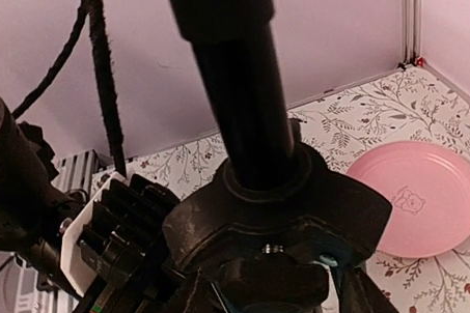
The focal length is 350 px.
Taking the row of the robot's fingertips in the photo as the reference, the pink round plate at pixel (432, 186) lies above it.
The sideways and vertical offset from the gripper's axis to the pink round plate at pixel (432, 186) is 22.6 centimetres right and 20.8 centimetres down.
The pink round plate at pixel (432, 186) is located 42.9 centimetres from the end effector's fingertips.
